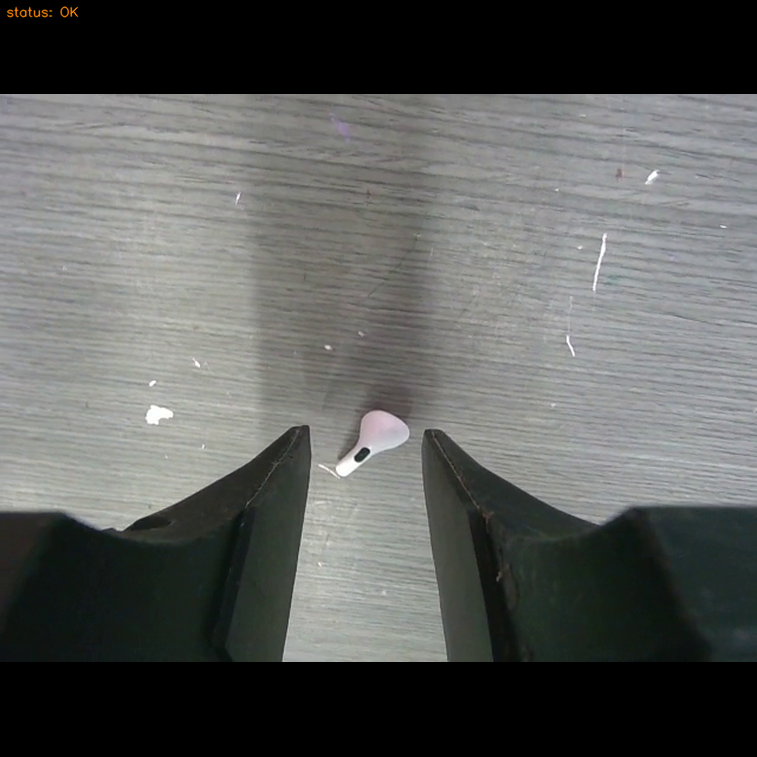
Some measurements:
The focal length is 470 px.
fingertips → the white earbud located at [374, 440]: 12mm
